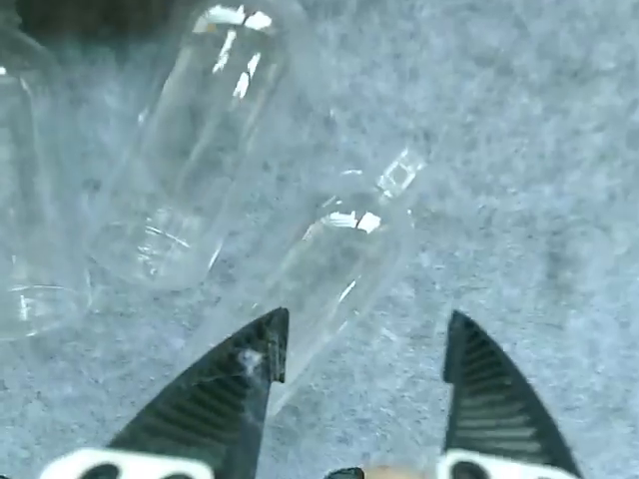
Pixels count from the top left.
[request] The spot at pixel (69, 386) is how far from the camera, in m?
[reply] It's roughly 0.196 metres from the lens.
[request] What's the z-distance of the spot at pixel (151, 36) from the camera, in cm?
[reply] I'd say 15.1 centimetres.
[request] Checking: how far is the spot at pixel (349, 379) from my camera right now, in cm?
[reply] Roughly 18.9 centimetres.
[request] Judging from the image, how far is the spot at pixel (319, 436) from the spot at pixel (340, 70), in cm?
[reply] Roughly 15.1 centimetres in a straight line.
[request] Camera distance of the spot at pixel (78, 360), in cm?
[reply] It's 19.1 centimetres away.
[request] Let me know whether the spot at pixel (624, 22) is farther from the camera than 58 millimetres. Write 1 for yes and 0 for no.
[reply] 1
